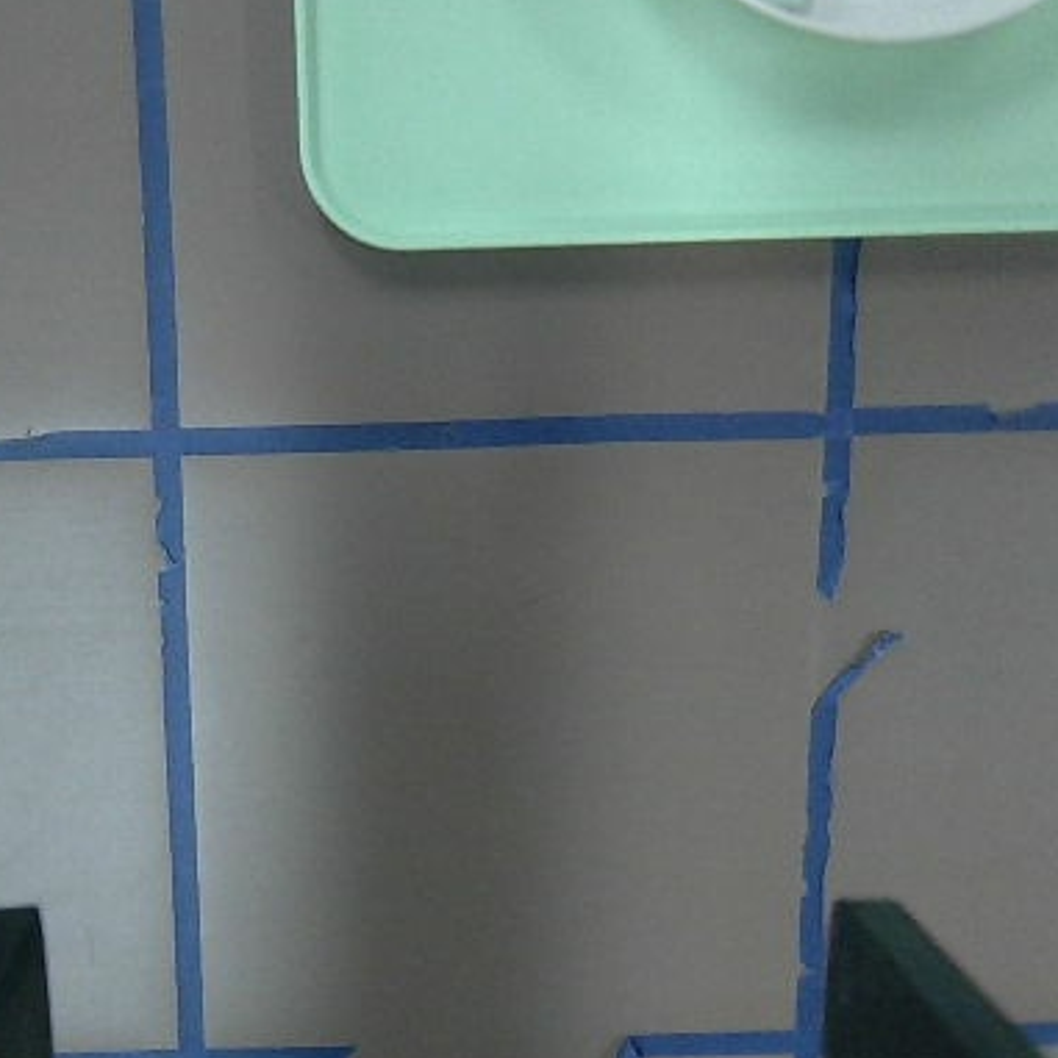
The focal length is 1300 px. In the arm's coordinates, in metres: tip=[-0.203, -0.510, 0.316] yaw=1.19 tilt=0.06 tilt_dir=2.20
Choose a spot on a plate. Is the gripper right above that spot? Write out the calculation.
Plate: pixel (862, 18)
Spot straight below the gripper: (363, 595)
Offset right in the picture ≈ 0.173 m
Offset up in the picture ≈ 0.197 m
Picture right, in the arm's axes = (cos(yaw), sin(yaw)) = (cos(1.19), sin(1.19)) = (0.372, 0.928)
Picture up, in the arm's axes = (-sin(yaw), cos(yaw)) = (-0.928, 0.372)
Move = offset right * picture right + offset up * picture up = 0.173 * (0.372, 0.928) + 0.197 * (-0.928, 0.372) = (-0.118, 0.234) m
New position = tip + move = (-0.203, -0.510) + (-0.118, 0.234) = (-0.321, -0.276) m
Distance to move = sqrt((-0.118)^2 + 0.234^2) = 0.262 m
Lined up (within 0.02 m)? 0.262 >= 0.02, so no
